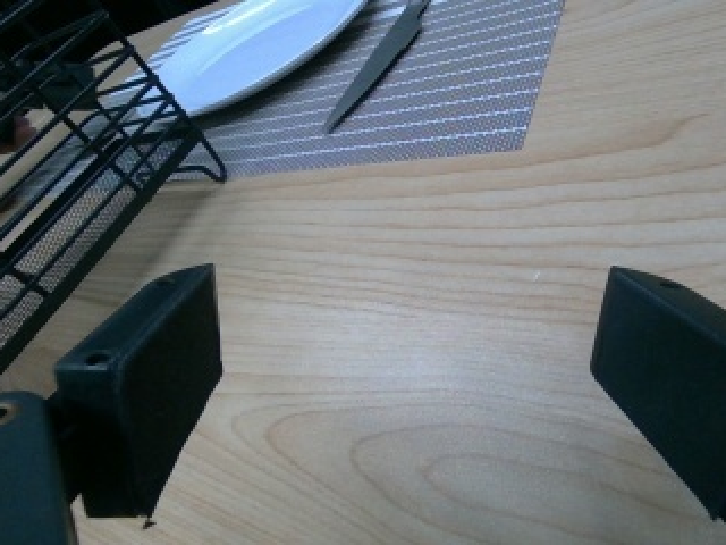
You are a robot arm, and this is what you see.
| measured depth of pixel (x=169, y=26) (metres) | 0.620 |
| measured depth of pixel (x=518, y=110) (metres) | 0.201 |
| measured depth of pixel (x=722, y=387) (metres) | 0.066 |
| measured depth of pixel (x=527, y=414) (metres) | 0.122 |
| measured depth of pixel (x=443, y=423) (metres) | 0.129 |
